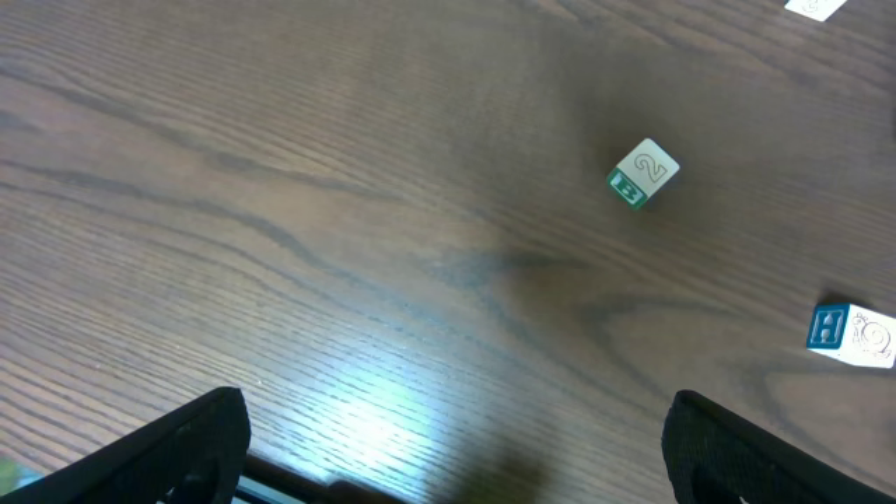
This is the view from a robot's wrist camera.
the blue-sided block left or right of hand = Right
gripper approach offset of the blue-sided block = 16.9 centimeters
